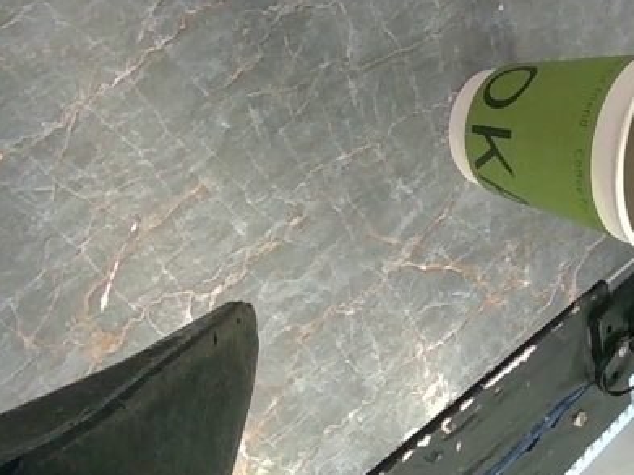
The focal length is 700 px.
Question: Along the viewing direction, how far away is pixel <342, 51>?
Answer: About 29.9 cm from the camera.

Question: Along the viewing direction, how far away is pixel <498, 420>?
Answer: About 41.0 cm from the camera.

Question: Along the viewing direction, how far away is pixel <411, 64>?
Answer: About 32.0 cm from the camera.

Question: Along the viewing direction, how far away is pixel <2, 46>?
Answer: About 23.6 cm from the camera.

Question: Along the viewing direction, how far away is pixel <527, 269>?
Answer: About 39.8 cm from the camera.

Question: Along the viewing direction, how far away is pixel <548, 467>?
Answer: About 44.5 cm from the camera.

